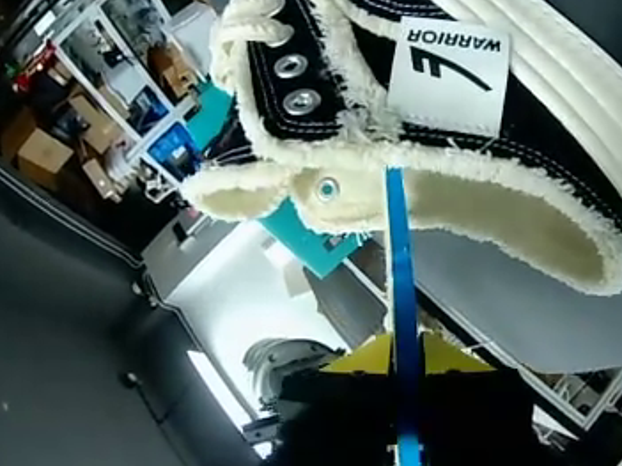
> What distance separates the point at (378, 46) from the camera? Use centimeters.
10.4 cm.
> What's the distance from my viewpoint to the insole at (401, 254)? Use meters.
0.103 m.
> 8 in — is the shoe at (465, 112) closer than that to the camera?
Yes.
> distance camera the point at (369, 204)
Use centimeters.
15.7 cm.
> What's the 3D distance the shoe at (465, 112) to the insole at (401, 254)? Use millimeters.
43 mm.
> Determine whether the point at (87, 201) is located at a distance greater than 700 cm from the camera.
No.
